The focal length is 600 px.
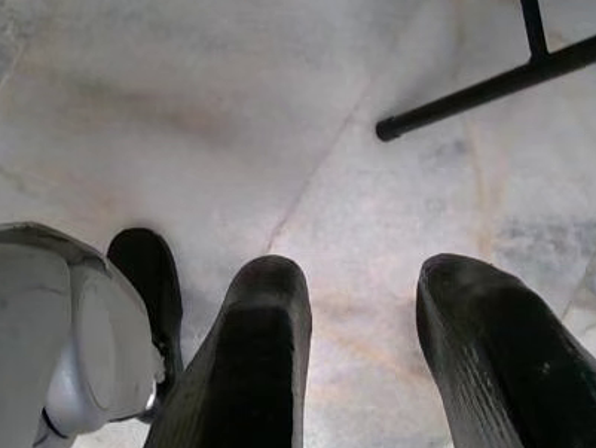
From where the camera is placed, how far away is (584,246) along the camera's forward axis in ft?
2.248

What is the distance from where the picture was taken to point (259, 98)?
64.8 cm

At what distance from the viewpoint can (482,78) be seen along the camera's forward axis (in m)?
0.676

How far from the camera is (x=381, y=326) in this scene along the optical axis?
0.648 metres

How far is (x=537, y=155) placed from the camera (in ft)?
2.239

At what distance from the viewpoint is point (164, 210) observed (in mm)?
631

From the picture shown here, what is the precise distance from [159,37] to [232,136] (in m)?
0.129

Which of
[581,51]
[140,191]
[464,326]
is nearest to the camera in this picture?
[464,326]

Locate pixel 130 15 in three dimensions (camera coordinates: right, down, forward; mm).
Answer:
(-178, -219, 638)

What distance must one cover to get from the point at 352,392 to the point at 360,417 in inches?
1.12

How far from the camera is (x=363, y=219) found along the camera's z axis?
65.3cm

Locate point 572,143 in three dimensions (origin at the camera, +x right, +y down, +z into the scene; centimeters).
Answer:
(31.6, -9.1, 69.0)

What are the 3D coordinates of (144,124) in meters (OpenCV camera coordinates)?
(-0.161, -0.103, 0.634)

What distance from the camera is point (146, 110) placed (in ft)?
2.081

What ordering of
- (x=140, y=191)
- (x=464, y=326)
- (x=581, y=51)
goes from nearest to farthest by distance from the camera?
(x=464, y=326) < (x=581, y=51) < (x=140, y=191)

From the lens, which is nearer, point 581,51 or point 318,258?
point 581,51

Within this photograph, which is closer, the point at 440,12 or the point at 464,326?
the point at 464,326

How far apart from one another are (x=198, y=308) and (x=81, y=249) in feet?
1.120

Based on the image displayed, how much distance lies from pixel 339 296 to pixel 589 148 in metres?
0.339

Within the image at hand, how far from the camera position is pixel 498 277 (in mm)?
82

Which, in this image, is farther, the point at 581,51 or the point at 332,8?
the point at 332,8

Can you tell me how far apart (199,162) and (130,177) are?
0.074 meters

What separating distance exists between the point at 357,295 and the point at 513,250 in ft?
0.611
